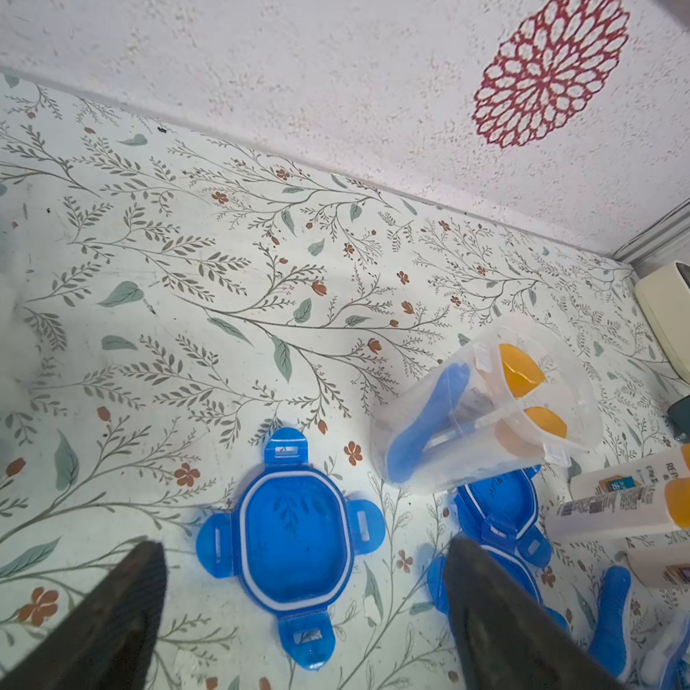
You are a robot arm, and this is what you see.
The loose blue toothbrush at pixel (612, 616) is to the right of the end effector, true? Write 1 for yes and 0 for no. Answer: 1
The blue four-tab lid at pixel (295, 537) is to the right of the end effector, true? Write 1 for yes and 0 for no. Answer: 0
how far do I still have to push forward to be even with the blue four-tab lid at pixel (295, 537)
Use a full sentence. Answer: Looking down the gripper's axis, the fingertips are behind the blue four-tab lid at pixel (295, 537) by 10.9 cm.
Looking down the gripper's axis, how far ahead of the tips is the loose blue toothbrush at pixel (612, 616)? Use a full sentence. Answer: The gripper's remaining advance to be level with the loose blue toothbrush at pixel (612, 616) is 12.6 cm.
